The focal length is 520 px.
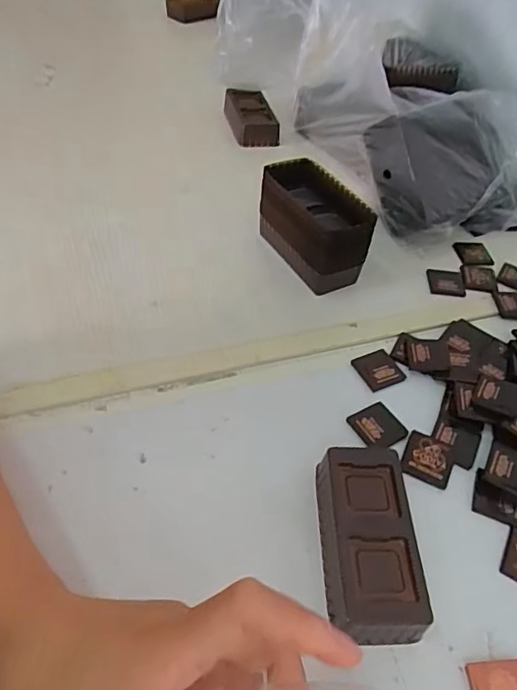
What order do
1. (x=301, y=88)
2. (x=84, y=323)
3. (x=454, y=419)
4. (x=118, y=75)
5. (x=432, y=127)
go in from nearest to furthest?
(x=454, y=419), (x=84, y=323), (x=432, y=127), (x=301, y=88), (x=118, y=75)

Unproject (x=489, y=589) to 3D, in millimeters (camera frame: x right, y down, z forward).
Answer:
(142, 151, 315)

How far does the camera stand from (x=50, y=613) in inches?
8.30

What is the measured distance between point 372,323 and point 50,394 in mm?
272

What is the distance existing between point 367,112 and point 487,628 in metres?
0.47

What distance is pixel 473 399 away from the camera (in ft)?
1.29

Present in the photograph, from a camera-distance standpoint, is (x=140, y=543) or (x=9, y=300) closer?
(x=140, y=543)

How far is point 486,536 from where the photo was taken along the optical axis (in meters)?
0.34

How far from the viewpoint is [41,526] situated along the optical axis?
12.69 inches

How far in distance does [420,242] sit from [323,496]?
305 mm

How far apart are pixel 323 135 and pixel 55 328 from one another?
0.41 meters

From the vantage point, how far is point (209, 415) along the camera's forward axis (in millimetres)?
381

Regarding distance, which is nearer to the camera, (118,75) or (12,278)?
(12,278)

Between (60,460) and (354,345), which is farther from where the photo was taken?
(354,345)

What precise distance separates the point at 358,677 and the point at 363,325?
10.67 inches

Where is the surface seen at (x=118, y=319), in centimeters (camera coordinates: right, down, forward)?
(-11.9, -2.2, 44.8)

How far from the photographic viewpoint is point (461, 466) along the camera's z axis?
0.37 meters

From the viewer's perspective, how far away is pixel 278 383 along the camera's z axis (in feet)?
1.34

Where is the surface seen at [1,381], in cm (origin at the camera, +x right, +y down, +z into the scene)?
(-19.1, 2.7, 39.1)

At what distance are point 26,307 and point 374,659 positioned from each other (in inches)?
14.57

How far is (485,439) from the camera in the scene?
1.268 feet

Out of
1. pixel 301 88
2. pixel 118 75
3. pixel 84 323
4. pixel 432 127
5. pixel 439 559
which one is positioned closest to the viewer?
pixel 439 559

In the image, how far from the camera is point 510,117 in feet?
1.79
